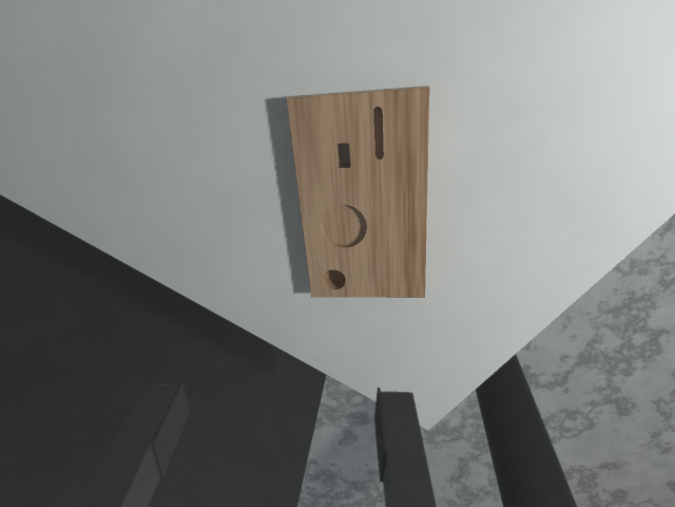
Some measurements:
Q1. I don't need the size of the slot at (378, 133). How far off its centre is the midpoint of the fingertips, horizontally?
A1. 6.2 centimeters.

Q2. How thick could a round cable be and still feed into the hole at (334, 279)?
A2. 1.8 centimeters.

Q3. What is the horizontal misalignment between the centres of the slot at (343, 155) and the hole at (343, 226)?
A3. 5.2 centimeters.

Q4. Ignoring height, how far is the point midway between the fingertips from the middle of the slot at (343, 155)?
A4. 4.2 centimeters.

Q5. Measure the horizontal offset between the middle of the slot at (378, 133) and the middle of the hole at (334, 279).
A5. 11.6 centimeters.

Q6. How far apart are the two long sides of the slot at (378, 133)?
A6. 0.6 centimeters.

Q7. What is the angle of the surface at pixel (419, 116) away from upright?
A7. 90°.

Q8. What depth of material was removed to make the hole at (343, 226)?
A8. 0.5 centimeters.

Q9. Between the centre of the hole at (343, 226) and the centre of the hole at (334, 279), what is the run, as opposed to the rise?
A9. 4.6 centimeters.

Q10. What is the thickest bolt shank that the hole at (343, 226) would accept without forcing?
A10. 3.4 centimeters.

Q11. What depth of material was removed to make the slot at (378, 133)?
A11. 0.6 centimeters.

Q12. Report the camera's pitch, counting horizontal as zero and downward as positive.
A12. 62°.

